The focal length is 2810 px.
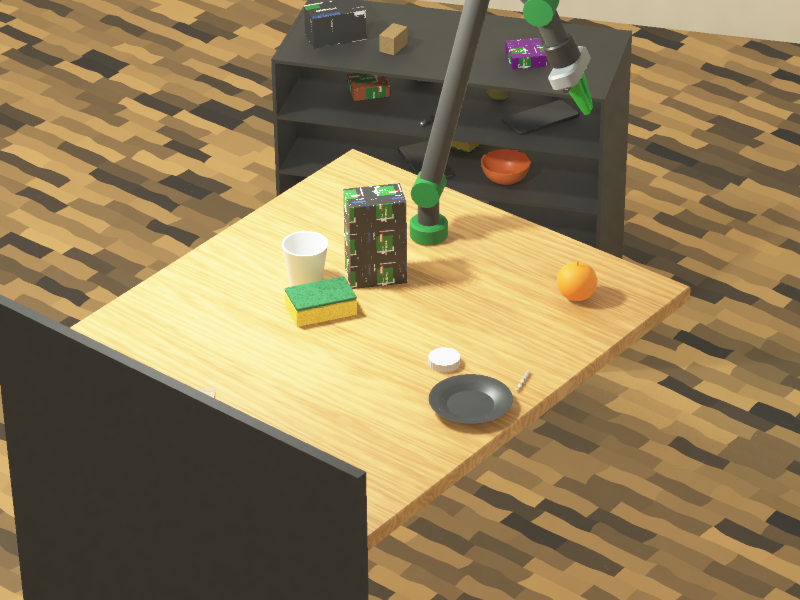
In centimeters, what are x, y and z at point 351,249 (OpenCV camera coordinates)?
(-8.5, -8.8, 491.5)

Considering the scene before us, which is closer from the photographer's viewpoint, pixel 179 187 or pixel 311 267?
pixel 311 267

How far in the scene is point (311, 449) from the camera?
433.7 cm

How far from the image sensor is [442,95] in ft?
16.133

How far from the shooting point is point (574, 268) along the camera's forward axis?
4.893 m

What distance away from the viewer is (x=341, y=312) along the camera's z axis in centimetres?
487.7

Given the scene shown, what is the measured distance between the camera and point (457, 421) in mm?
4605

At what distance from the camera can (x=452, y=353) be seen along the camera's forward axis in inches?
187.73

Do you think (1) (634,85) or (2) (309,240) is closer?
(2) (309,240)

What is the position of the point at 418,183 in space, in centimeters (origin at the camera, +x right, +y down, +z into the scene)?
(3.3, -20.8, 501.1)

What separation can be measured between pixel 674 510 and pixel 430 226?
3.675 feet

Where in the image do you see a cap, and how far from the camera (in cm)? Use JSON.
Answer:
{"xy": [444, 359], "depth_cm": 475.4}

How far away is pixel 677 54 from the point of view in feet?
24.651

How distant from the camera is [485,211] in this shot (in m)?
5.173

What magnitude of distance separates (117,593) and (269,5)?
320.6 centimetres

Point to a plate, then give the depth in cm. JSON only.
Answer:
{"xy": [470, 398], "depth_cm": 467.7}

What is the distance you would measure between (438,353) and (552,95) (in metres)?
1.297

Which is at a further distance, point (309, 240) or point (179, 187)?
point (179, 187)

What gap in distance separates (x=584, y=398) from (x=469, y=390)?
1.544 m
